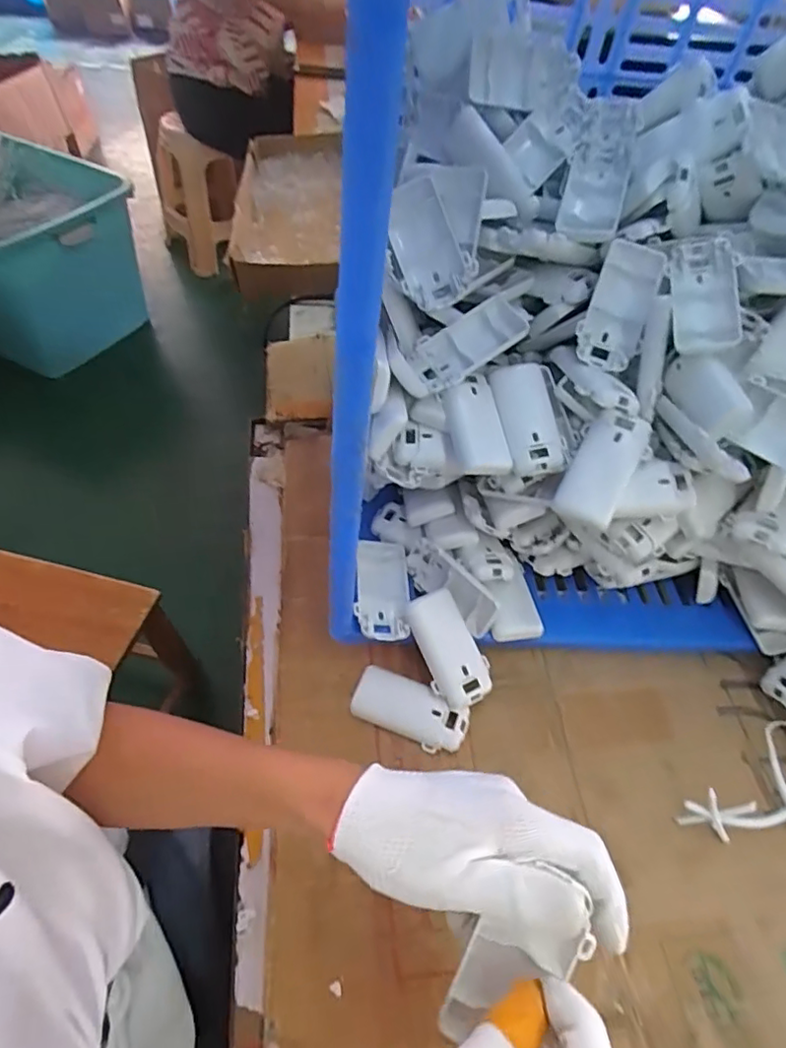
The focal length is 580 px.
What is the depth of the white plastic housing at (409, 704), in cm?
48.0
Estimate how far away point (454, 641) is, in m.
0.473
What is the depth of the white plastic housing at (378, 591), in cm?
51.2
